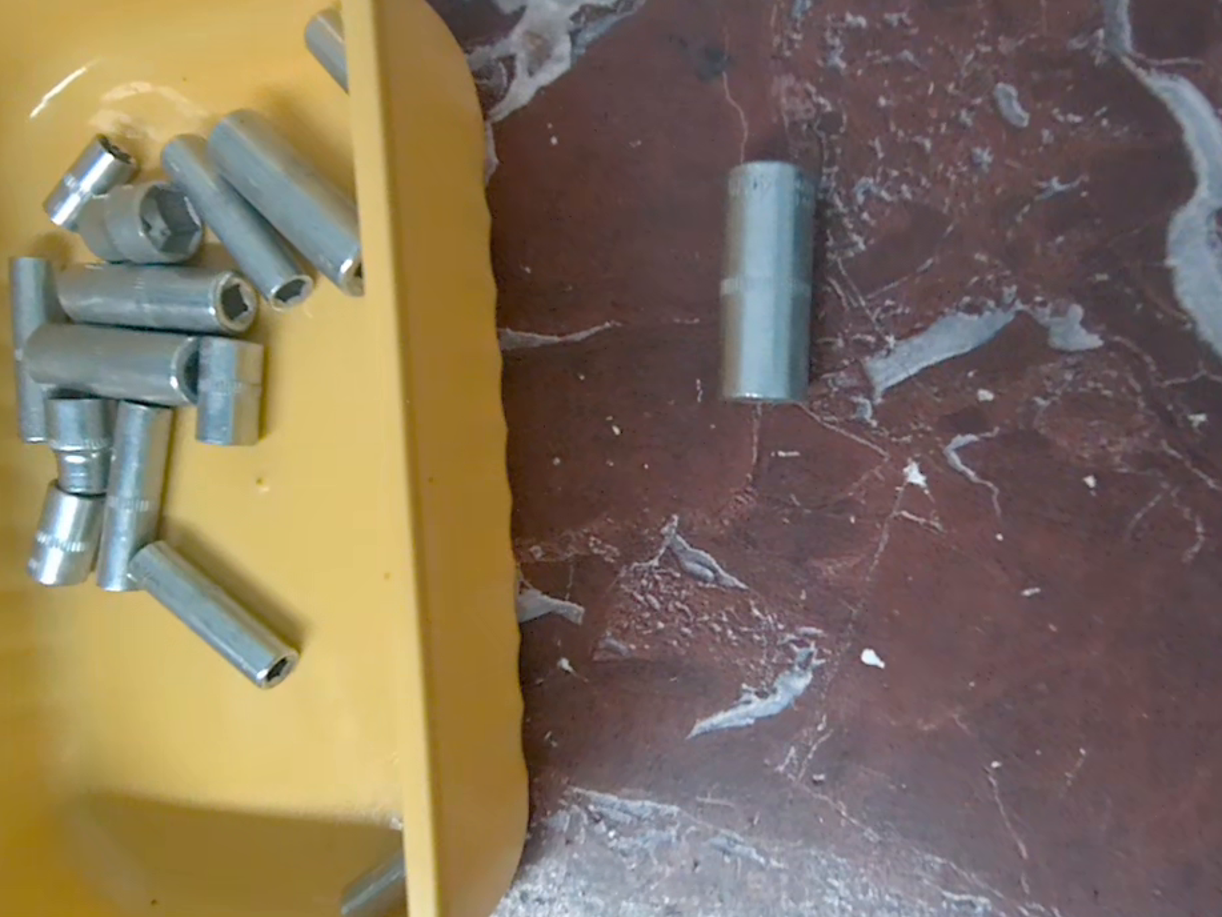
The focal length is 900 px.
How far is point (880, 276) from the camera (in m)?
0.202
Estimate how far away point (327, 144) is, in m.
0.226
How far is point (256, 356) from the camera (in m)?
0.225
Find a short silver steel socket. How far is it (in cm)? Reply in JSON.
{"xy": [224, 625], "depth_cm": 22.7}
